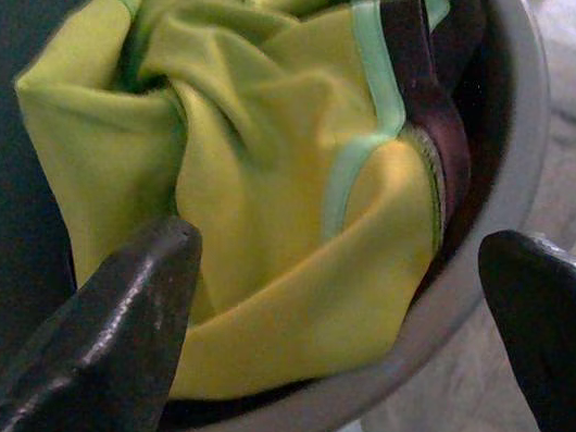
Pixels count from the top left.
Seen from the camera, the spot at (161, 275) lies at a depth of 3 inches.
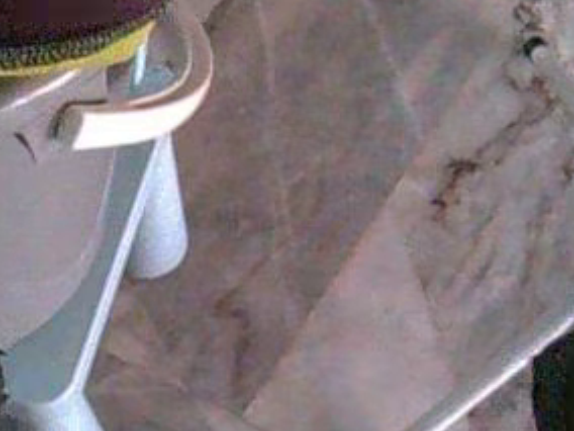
Seen from the camera, the spot at (548, 138) lies at a depth of 42 inches.
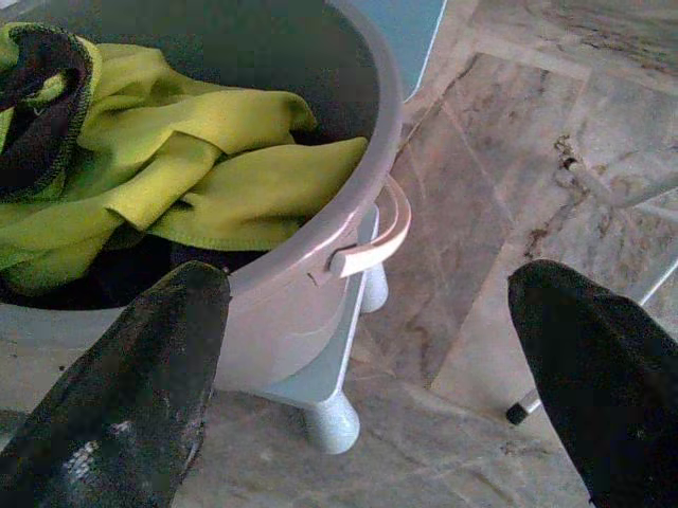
Seen from the camera, the spot at (322, 385) lies at a depth of 19 inches.
